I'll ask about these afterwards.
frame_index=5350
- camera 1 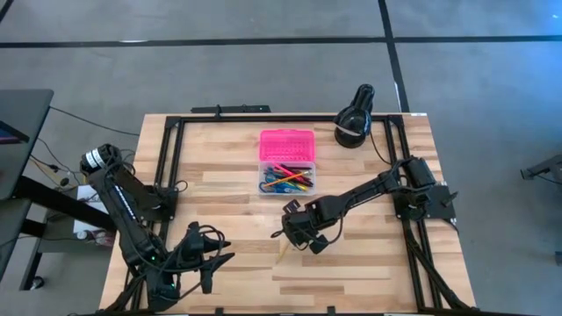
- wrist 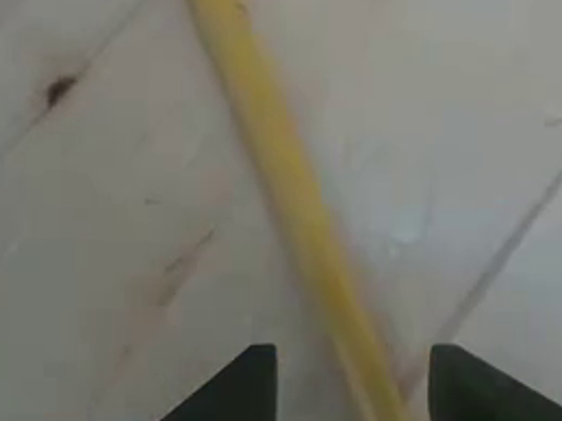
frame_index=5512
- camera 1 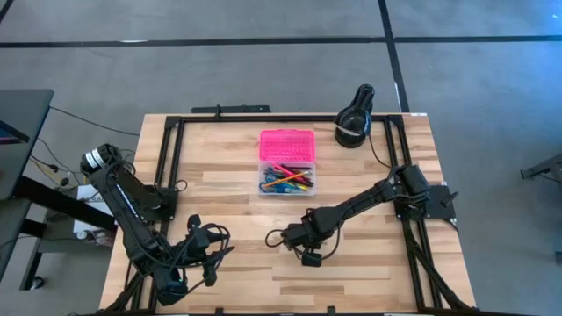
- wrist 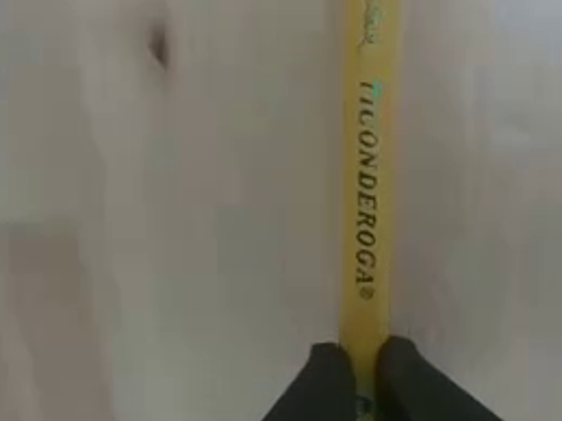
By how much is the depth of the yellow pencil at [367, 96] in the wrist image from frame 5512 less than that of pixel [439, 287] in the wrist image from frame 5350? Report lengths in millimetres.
20 mm
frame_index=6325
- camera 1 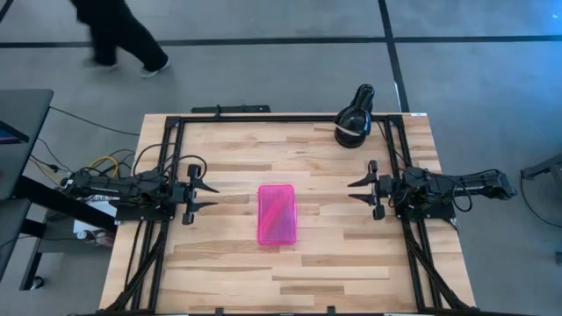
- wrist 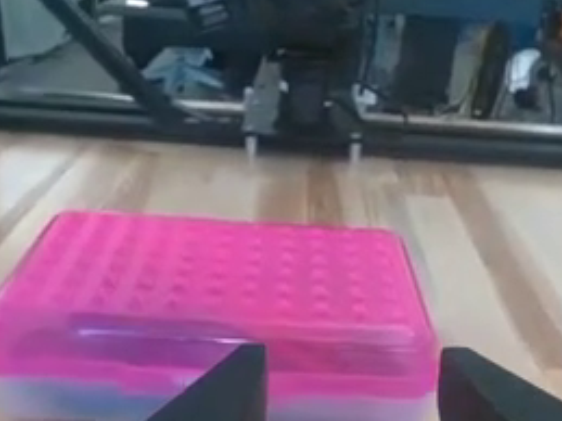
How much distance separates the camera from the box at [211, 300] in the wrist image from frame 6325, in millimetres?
roughly 324 mm
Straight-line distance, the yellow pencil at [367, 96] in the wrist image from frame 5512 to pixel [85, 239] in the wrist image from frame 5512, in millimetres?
roughly 51 mm
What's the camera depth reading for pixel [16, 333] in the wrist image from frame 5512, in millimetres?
roughly 121 mm
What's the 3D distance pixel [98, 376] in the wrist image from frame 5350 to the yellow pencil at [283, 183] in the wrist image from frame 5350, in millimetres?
roughly 44 mm
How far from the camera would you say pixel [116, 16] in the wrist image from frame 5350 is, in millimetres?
roughly 114 mm
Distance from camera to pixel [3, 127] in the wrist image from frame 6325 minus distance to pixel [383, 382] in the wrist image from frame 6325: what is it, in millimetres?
roughly 447 mm
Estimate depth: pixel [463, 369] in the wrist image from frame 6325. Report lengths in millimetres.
roughly 94 mm
